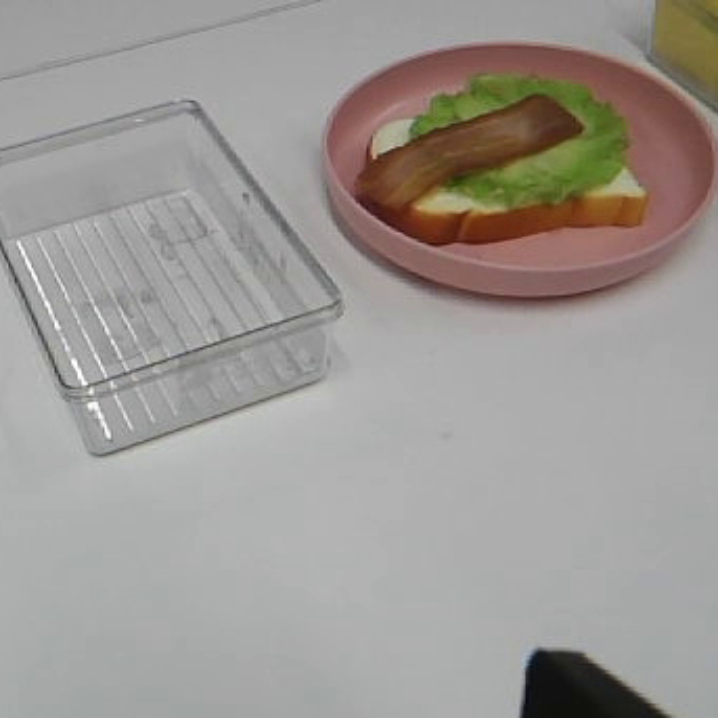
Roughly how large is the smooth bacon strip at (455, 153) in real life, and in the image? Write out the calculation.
True size ≈ 12.5 cm
Opposite edges: (358, 194), (565, 108)
Size in pixels = √((565 − 358)² + (194 − 108)²) = 224 px
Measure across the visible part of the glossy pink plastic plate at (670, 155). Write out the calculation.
True size ≈ 20.4 cm
Opposite edges: (325, 170), (716, 170)
Size in pixels = 716 − 325 = 391 px
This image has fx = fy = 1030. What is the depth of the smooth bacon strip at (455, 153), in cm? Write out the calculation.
Depth = focal length × true size ÷ size in pixels = 1030 × 12.5 ÷ 224 = 57.5 cm
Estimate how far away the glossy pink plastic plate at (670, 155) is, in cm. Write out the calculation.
Depth = focal length × true size ÷ size in pixels = 1030 × 20.4 ÷ 391 = 53.7 cm
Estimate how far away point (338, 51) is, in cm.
69.2
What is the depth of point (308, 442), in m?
0.473
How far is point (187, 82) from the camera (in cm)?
67.4
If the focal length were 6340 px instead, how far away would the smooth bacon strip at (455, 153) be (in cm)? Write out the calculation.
Depth = focal length × true size ÷ size in pixels = 6340 × 12.5 ÷ 224 = 353.8 cm
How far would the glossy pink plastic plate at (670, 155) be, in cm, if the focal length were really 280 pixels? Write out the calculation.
Depth = focal length × true size ÷ size in pixels = 280 × 20.4 ÷ 391 = 14.6 cm
